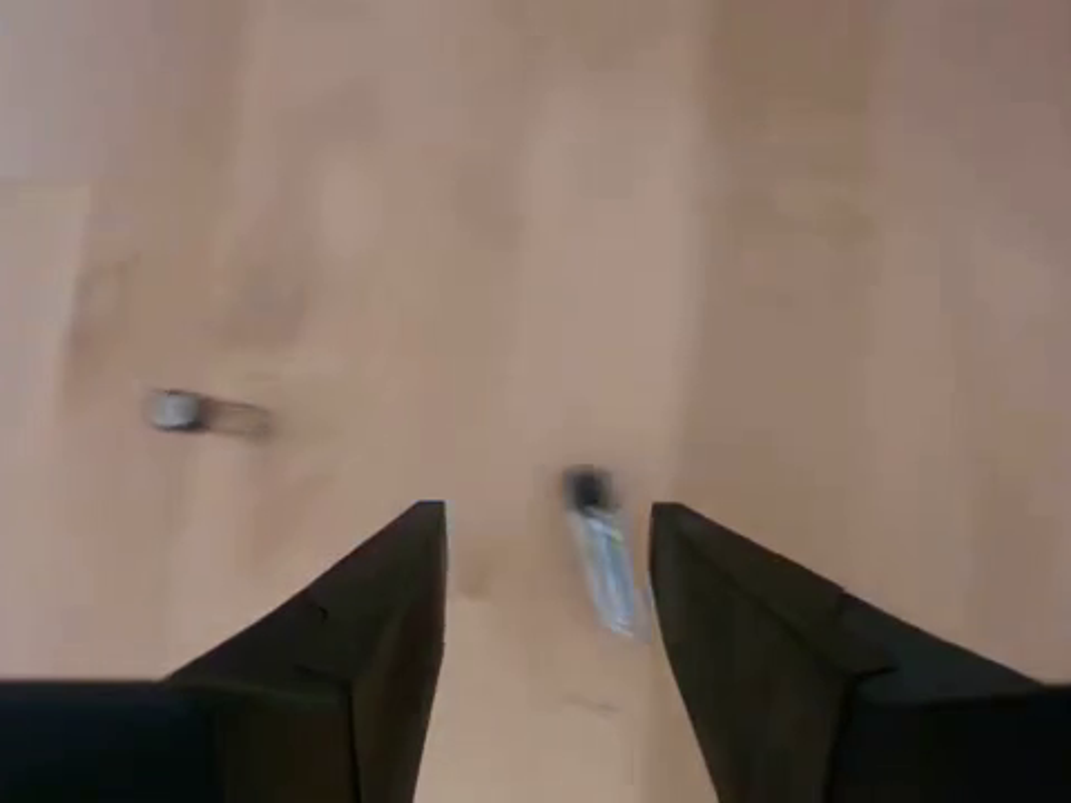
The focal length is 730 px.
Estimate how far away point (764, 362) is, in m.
0.192
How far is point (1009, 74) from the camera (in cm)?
19.0
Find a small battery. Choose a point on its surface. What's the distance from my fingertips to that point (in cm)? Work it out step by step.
Where the fingertips would meet: pixel (564, 535), depth ≈ 11.0 cm
Small battery: pixel (601, 554), depth ≈ 18.6 cm
Forward = object depth − fingertip depth = 18.6 − 11.0 = 7.6 cm
Right of the fingertips ≈ 1.7 cm
Down from the fingertips ≈ 1.8 cm
Straight-line distance = √(forward² + right² + down²) = √(7.6² + 1.7² + 1.8²) = 8.0 cm
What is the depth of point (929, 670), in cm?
6.0
